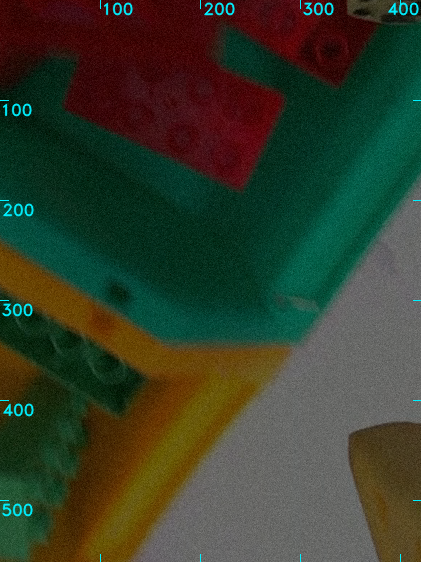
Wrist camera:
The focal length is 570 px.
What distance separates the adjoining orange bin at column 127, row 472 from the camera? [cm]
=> 19.7
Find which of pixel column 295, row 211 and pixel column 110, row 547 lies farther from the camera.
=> pixel column 110, row 547
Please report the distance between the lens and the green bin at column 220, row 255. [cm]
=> 18.2
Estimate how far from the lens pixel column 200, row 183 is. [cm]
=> 19.6
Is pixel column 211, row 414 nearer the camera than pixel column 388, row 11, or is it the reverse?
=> pixel column 388, row 11
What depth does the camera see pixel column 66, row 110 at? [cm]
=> 17.6
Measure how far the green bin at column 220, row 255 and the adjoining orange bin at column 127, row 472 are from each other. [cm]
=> 8.1
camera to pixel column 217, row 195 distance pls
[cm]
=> 19.7
